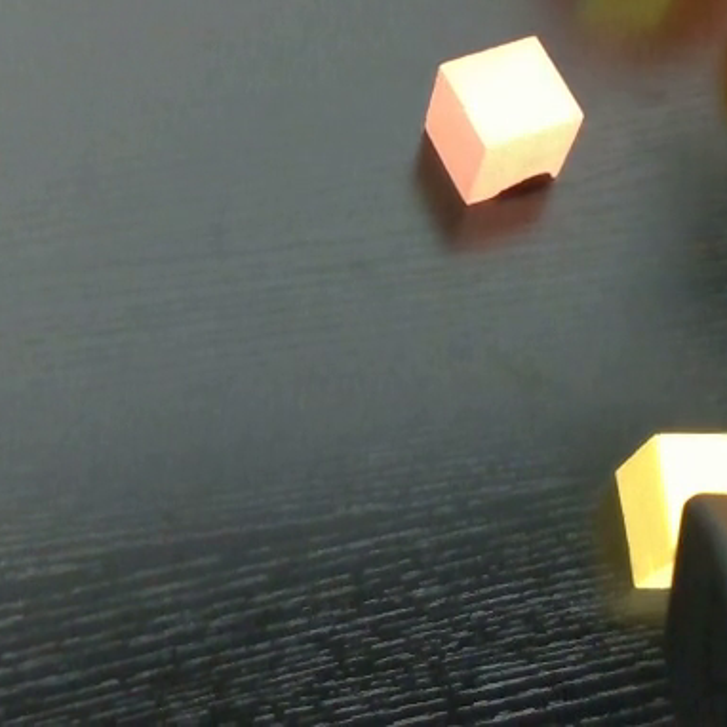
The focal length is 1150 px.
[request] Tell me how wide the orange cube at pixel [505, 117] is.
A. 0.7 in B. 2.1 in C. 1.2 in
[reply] B
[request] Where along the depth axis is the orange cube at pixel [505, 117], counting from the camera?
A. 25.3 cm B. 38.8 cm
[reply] B
